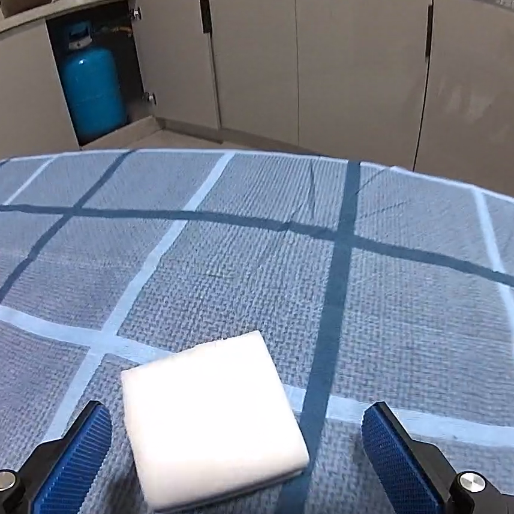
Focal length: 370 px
| estimated 3D distance, the white paper towel located at [209, 417] to the blue gas cylinder located at [89, 74] (mm) | 1768 |
| true width of the white paper towel located at [209, 417] (mm) | 56 |
| farther item, the blue gas cylinder located at [89, 74] vs the white paper towel located at [209, 417] | blue gas cylinder |
